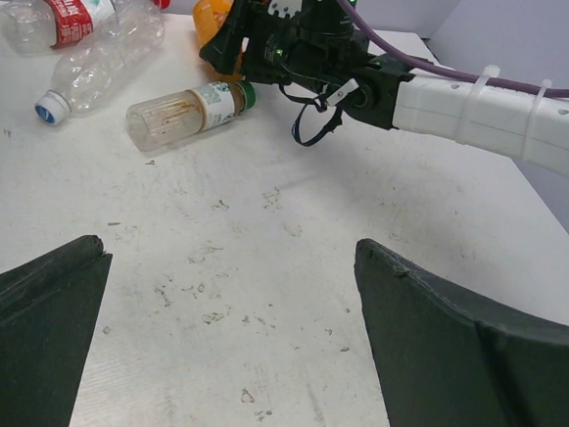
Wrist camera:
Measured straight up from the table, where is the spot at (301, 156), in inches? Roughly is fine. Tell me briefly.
It's 0 inches up.
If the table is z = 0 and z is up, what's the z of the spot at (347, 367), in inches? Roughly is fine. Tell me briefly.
It's 0 inches up.
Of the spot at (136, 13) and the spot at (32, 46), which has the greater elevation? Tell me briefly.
The spot at (136, 13) is higher.
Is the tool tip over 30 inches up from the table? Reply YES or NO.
NO
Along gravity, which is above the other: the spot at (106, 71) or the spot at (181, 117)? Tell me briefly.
The spot at (181, 117) is higher.
